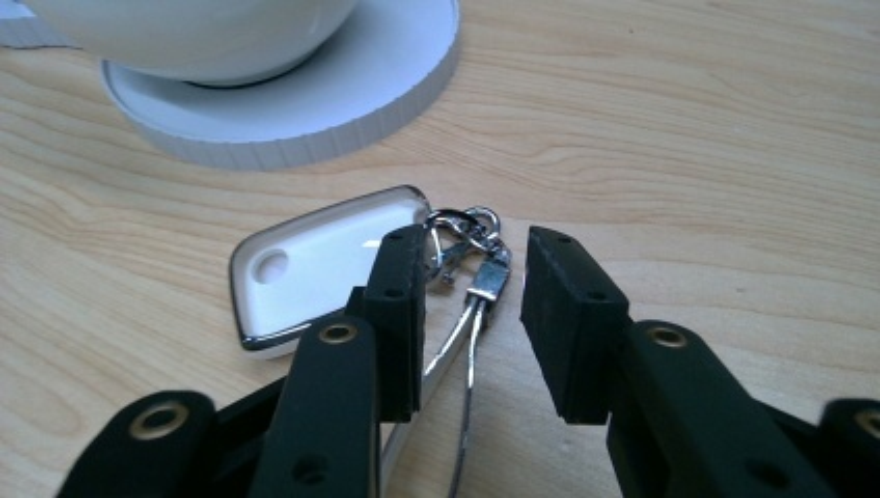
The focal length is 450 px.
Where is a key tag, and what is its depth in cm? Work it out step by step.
Position in the image: (301, 264)
Edge pixels: (238, 322), (389, 189)
Apparent span = sqrt((389 - 238)^2 + (322 - 189)^2) = 201 px
Real span ≈ 6.3 cm
Depth = focal length * real span / apparent span = 450 * 6.3 / 201 = 14.1 cm
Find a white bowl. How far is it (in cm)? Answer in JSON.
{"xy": [208, 42], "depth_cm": 14.7}
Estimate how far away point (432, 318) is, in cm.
14.6
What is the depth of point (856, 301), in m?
0.147
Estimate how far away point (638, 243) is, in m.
0.160
